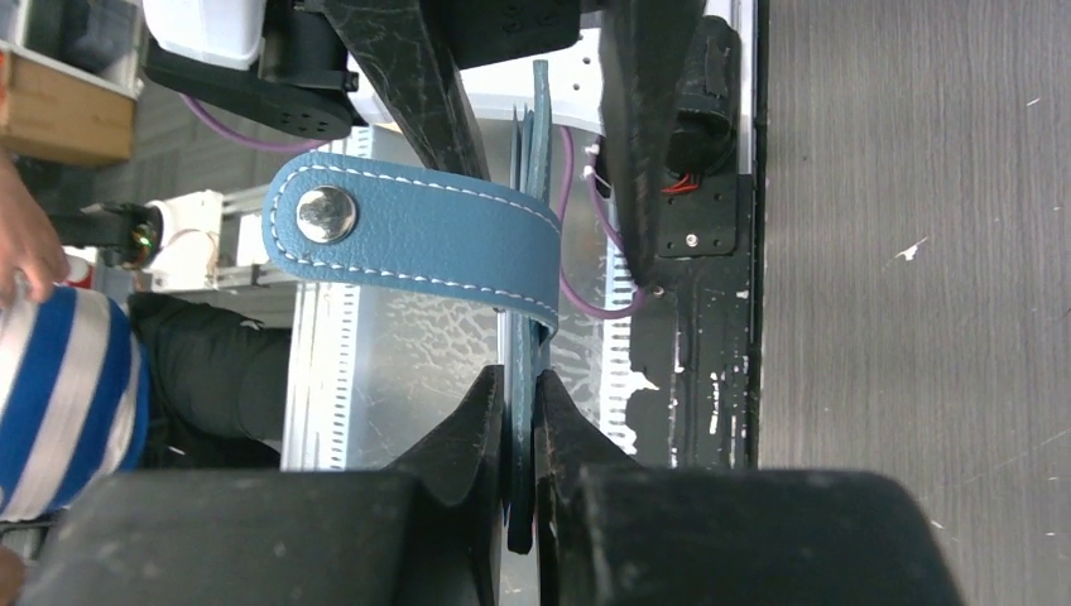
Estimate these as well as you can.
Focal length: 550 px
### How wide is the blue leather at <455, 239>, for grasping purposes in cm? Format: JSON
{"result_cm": 2.1}

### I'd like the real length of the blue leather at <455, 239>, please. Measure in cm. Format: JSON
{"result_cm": 5.2}

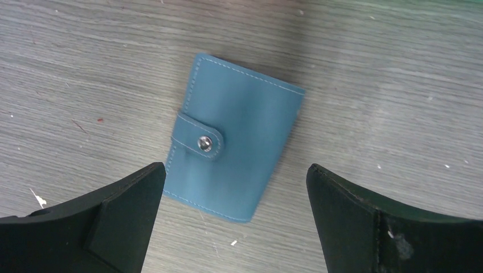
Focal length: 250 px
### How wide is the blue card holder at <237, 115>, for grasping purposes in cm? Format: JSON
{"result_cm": 7.3}

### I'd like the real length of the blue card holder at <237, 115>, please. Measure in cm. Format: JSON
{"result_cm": 10.3}

